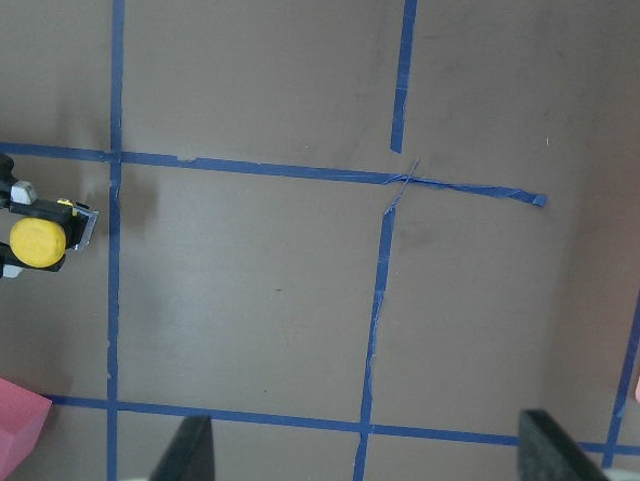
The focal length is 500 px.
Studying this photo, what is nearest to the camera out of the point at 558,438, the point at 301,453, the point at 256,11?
the point at 558,438

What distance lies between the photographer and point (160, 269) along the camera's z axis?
45.9 centimetres

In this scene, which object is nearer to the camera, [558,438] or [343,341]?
[558,438]

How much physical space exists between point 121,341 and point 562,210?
418mm

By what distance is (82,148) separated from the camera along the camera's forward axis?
0.442 metres

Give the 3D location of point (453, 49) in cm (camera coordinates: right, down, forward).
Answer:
(11.1, -15.9, 41.7)

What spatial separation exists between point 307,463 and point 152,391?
0.165 m

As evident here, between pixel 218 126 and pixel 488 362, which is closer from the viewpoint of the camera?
pixel 218 126

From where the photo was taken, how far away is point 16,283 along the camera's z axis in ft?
1.529

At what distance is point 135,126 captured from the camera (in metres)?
0.438

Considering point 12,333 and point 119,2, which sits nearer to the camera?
point 119,2

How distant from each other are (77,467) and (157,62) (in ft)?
1.301

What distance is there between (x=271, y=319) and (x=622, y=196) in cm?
32.8

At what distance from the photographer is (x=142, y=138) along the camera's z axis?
43.9 centimetres

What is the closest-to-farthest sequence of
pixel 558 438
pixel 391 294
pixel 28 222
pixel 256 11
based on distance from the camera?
1. pixel 558 438
2. pixel 28 222
3. pixel 256 11
4. pixel 391 294

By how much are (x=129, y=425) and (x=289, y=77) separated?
1.181ft

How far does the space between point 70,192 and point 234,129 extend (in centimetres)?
15.8

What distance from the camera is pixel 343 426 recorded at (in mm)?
480

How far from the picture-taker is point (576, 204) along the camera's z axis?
436mm

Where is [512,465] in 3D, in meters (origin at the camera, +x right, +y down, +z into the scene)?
(0.186, 0.217, 0.482)

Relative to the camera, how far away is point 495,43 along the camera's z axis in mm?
415

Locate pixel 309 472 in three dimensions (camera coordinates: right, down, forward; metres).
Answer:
(-0.011, 0.227, 0.490)

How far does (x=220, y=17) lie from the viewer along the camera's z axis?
419 millimetres
